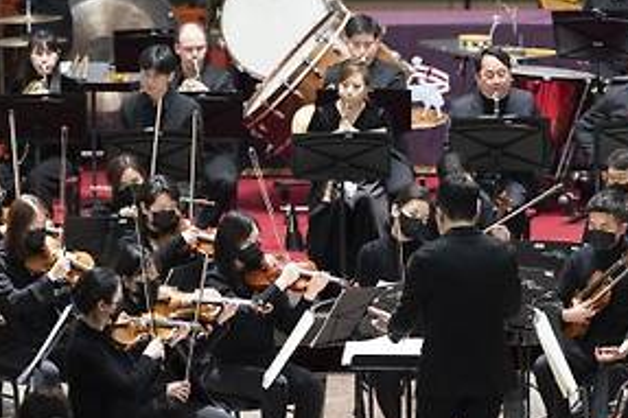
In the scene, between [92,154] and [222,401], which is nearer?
[222,401]

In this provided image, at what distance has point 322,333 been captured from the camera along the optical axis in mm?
13429

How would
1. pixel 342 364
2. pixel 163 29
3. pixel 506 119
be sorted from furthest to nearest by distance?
pixel 163 29, pixel 506 119, pixel 342 364

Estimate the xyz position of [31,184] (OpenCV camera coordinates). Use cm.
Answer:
(-151, -13, 1822)

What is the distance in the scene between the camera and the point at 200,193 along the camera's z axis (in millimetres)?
18209

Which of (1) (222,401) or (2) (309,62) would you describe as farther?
(2) (309,62)

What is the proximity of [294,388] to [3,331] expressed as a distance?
55.4 inches

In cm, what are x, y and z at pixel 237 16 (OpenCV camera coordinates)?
(-47, -119, 2107)

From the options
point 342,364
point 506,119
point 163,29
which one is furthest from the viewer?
point 163,29

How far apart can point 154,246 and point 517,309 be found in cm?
238

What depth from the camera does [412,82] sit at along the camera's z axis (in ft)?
67.1

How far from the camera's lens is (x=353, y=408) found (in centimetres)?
1655

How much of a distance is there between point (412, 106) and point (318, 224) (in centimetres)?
184

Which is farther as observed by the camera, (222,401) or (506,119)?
(506,119)

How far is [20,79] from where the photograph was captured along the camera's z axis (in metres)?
23.4

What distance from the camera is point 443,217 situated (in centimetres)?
1298

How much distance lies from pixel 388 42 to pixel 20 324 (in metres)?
8.03

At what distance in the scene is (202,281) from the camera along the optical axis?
1414cm

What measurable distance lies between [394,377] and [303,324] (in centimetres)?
187

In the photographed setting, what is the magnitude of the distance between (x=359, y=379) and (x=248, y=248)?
1.33 metres

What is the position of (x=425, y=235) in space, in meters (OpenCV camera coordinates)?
(0.51, 0.12, 15.49)

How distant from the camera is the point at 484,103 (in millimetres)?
18042

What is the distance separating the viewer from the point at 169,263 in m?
14.8
